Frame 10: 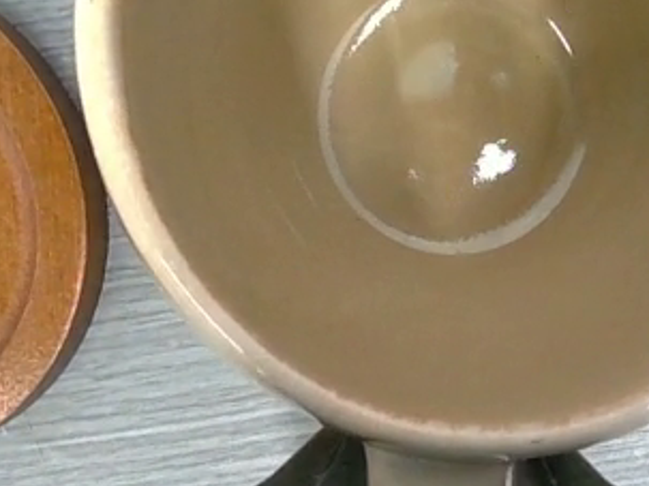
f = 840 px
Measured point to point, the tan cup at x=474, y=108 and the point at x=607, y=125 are 3 cm apart.
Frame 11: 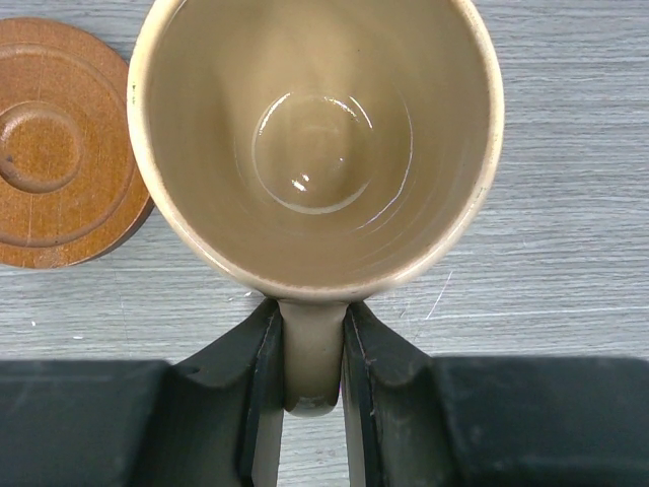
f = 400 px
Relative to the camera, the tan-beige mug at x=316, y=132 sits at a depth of 16 cm.
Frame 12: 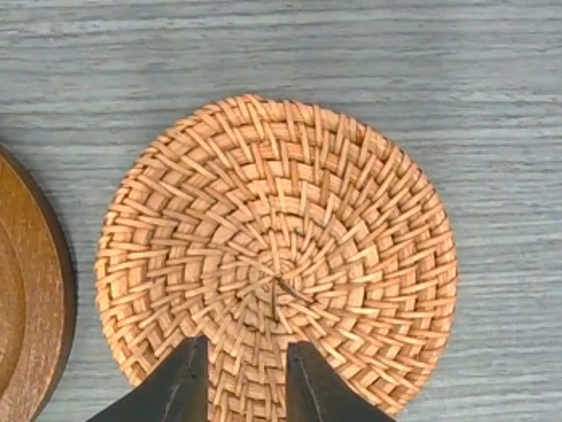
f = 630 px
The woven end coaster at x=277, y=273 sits 17 cm from the camera.
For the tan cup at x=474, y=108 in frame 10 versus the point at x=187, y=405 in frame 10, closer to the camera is the tan cup at x=474, y=108 in frame 10.
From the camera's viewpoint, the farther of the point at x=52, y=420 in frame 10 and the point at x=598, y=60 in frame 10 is the point at x=52, y=420 in frame 10.
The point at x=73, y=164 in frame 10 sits 18 cm from the camera.
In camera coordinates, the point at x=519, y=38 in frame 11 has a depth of 19 cm.
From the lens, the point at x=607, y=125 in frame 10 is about 15 cm away.
